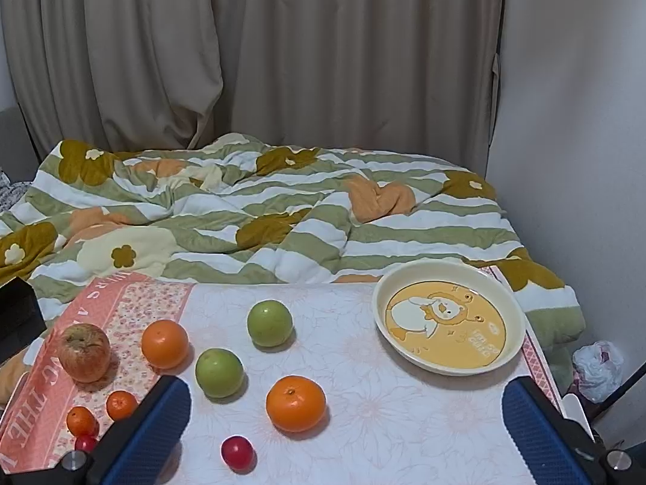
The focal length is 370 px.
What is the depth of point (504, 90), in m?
1.213
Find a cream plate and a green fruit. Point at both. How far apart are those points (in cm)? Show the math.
Cream plate: at (445, 315), depth ≈ 47.9 cm
Green fruit: at (268, 323), depth ≈ 41.0 cm
Gap in the image plane ≈ 22.0 cm
Depth gap = 47.9 - 41.0 = 6.9 cm
Distance = √(gap in the image plane² + depth gap²) = √(22.0² + 6.9²) = 23.1 cm
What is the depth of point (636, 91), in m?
0.575
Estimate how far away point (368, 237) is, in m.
0.967
